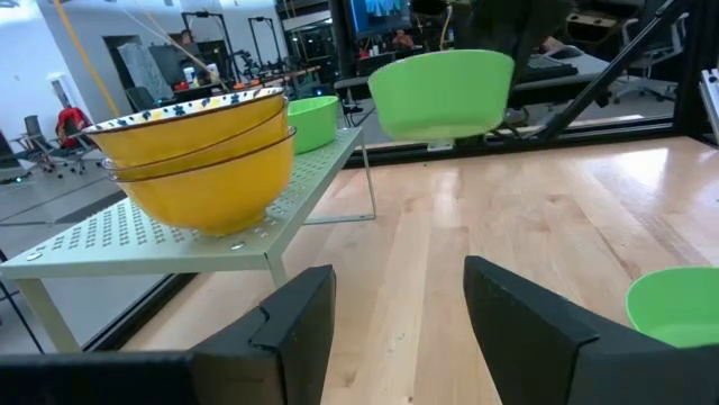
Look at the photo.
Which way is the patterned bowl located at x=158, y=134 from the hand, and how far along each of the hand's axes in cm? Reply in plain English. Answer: The move is 11.3 centimeters left, 2.7 centimeters up and 8.6 centimeters forward.
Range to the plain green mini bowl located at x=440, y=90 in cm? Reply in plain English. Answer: Maybe 26.2 centimeters.
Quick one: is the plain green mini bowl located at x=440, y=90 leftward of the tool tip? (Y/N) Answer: N
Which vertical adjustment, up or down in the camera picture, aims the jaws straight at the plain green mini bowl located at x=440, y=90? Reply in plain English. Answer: Go up to aim at the plain green mini bowl located at x=440, y=90.
